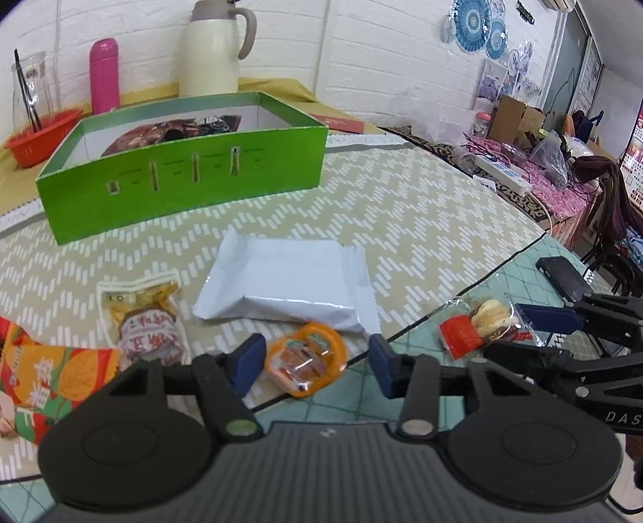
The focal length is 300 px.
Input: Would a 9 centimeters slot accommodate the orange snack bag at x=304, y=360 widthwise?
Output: yes
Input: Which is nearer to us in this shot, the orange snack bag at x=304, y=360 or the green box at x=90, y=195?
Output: the orange snack bag
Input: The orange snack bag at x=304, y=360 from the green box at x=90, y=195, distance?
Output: 21.4 centimeters
